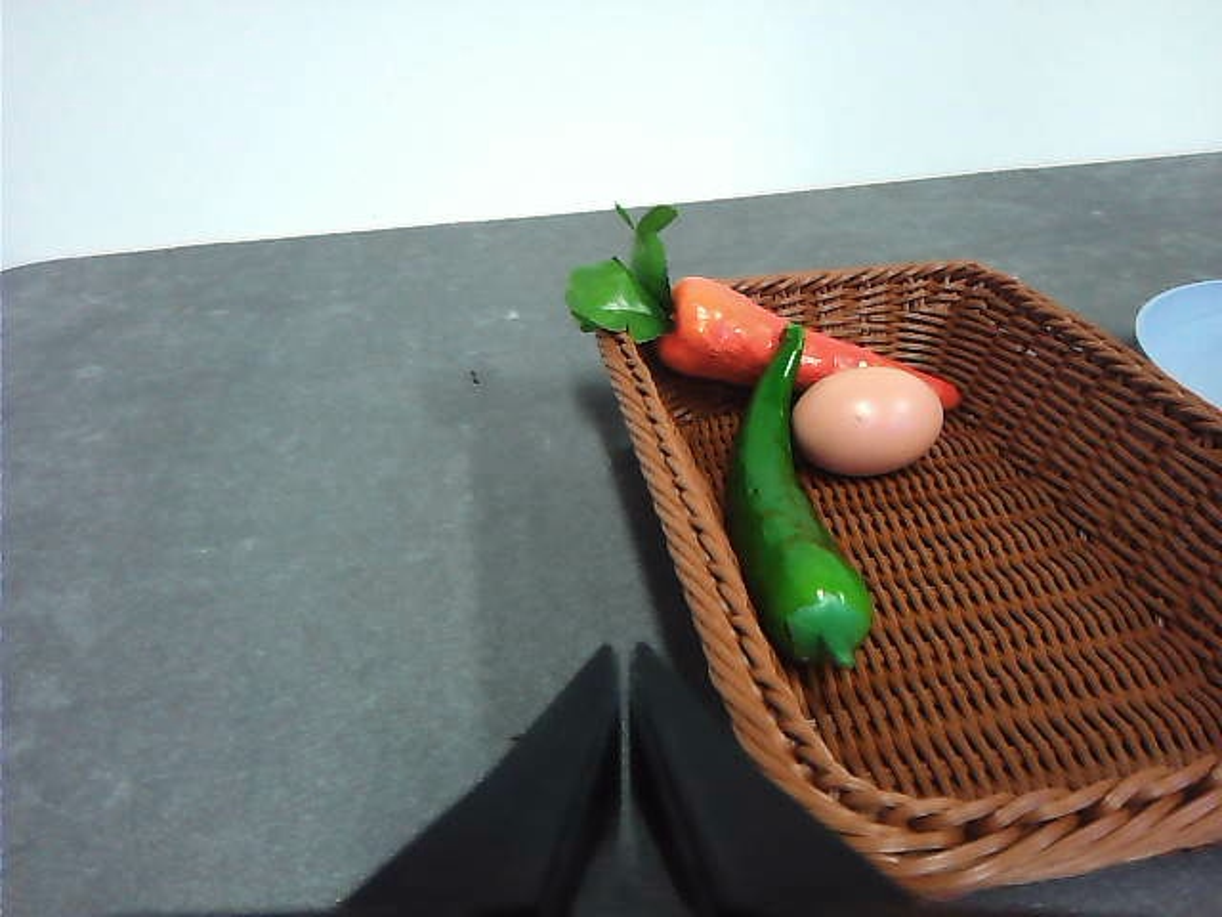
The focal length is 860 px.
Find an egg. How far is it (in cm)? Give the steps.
Location: (867, 419)
Edges: (793, 421), (942, 421)
Size in pixels = 942 - 793 = 149 px
Real size: about 5.8 cm
Distance = focal length * real size / size in pixels = 860 * 5.8 / 149 = 33.5 cm
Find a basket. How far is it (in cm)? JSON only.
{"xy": [1020, 730], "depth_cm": 25.4}
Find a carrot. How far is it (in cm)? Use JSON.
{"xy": [722, 335], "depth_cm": 36.8}
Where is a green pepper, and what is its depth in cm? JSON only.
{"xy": [808, 593], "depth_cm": 25.5}
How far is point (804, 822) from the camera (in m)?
0.077
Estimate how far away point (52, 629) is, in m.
0.322
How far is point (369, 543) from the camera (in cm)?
36.0
